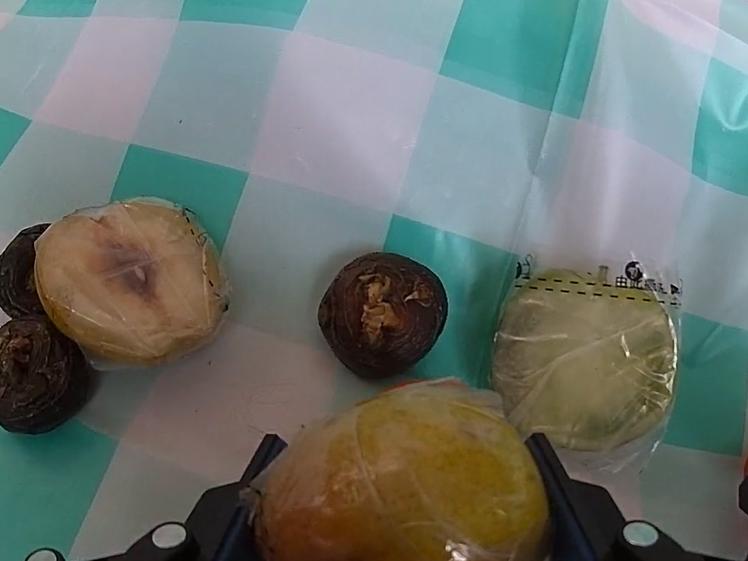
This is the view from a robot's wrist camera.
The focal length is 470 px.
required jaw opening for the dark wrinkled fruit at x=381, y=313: 4 cm
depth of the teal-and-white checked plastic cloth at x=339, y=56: 15 cm
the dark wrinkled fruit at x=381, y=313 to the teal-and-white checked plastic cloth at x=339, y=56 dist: 10 cm
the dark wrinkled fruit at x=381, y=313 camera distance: 14 cm
